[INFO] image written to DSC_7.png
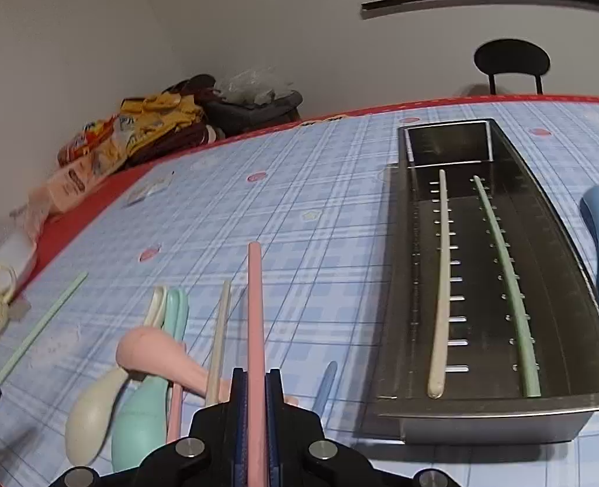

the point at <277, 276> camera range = 25.7 cm
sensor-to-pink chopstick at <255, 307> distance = 14.9 cm
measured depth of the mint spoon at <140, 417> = 15.8 cm
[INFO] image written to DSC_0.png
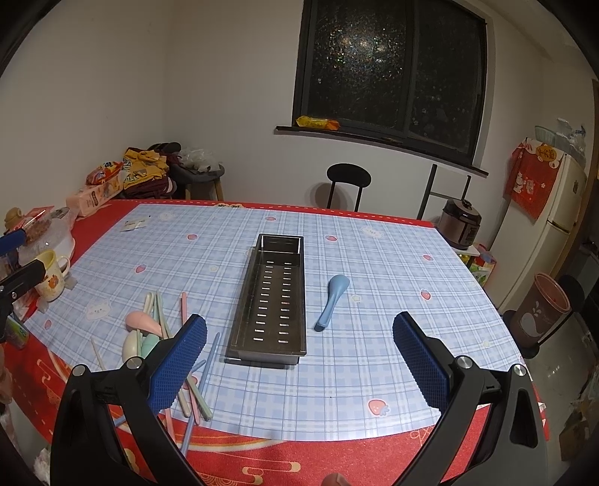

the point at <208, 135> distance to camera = 123.1 cm
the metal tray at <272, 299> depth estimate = 39.5 cm
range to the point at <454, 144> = 131.9 cm
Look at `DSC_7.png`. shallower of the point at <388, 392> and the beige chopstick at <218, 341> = the point at <388, 392>
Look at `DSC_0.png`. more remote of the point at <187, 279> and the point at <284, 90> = the point at <284, 90>
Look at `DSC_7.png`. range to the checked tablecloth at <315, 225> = 30.0 cm
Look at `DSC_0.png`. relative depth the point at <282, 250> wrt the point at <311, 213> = -18.4 cm
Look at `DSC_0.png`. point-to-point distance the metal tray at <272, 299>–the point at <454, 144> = 177.4 cm
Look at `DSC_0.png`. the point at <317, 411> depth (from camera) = 23.5 cm
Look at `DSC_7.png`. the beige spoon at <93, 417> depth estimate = 16.5 cm
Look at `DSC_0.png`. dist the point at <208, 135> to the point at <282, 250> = 113.4 cm
